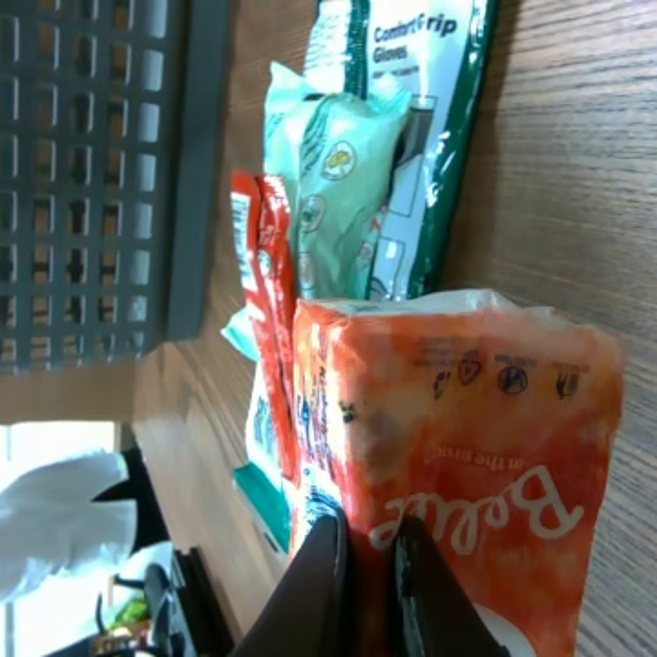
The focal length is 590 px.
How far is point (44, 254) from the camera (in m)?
0.415
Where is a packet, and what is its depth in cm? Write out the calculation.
Pixel: (457, 402)
Edge pixels: (301, 463), (607, 477)
Size in the image = sqrt((607 - 301)^2 + (477 - 463)^2) = 306 px
Real size ≈ 5.0 cm
Distance = focal length * real size / size in the image = 590 * 5.0 / 306 = 9.6 cm
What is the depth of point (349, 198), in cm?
19.4
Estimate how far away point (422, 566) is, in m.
0.074
